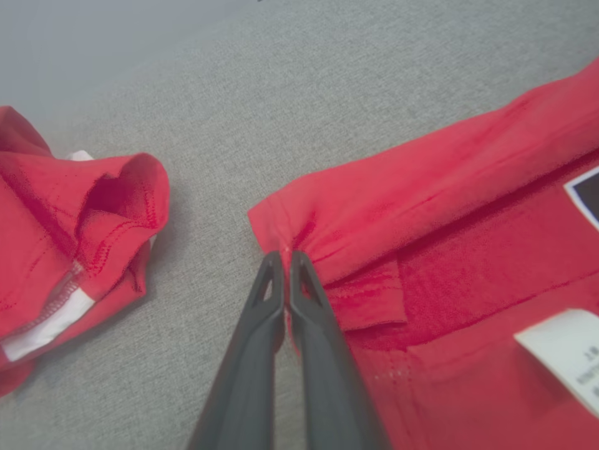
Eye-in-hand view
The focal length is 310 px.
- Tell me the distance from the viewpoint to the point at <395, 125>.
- 176 millimetres.
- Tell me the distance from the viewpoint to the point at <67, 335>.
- 137 millimetres.
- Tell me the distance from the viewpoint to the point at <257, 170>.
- 182 millimetres.
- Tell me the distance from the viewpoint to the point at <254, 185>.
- 177 millimetres.
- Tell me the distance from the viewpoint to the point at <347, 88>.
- 199 millimetres.
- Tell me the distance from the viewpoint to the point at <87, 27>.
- 476 millimetres.
